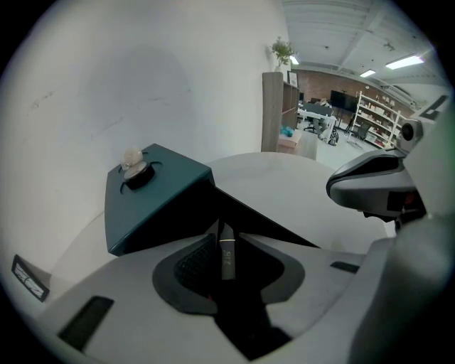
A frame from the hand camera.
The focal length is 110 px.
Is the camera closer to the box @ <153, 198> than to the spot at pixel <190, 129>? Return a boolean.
true

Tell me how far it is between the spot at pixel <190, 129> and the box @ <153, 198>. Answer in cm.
My estimate is 29.4 cm.

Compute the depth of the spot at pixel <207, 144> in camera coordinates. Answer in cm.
About 40.8 cm from the camera.

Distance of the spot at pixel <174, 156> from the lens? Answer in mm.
The depth is 170 mm.

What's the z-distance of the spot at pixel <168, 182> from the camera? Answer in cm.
Approximately 12.3 cm.

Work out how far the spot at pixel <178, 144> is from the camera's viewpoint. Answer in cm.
31.4 cm, roughly.

